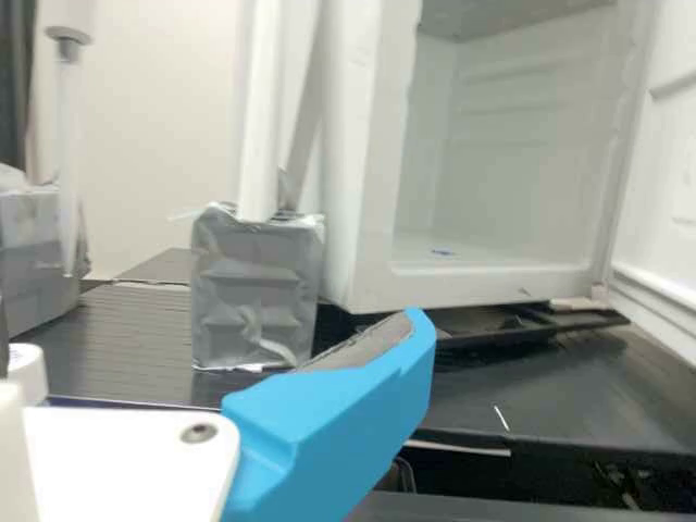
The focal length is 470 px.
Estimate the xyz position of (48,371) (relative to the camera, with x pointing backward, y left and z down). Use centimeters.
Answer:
(-33.6, 21.3, 7.8)

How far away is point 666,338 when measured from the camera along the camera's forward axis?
0.381 meters

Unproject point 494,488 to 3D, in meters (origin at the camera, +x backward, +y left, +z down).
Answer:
(-0.300, -0.089, 0.143)

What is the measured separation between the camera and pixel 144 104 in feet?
3.502

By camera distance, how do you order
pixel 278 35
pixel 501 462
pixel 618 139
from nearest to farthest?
pixel 501 462
pixel 278 35
pixel 618 139

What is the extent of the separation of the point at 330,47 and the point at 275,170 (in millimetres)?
113

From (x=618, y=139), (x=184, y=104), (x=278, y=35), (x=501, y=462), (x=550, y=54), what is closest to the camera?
(x=501, y=462)

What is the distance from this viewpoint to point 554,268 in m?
0.492

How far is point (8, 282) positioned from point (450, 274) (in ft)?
1.159

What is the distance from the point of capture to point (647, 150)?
44.7 cm

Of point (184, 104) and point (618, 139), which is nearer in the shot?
point (618, 139)

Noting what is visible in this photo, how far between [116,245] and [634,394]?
1.072 m

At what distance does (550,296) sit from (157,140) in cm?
92.2

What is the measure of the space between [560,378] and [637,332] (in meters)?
0.201

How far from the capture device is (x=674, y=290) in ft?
1.201

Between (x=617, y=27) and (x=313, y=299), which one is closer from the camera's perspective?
(x=313, y=299)

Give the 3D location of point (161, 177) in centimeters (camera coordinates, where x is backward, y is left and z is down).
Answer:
(-108.6, 43.5, -18.9)

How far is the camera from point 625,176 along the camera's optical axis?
0.480 m

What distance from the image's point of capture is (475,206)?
65.1cm

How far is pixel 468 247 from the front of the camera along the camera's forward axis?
568 mm

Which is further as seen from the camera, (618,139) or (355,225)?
(618,139)

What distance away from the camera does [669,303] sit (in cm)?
38.1

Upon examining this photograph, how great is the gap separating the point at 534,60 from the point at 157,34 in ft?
2.754
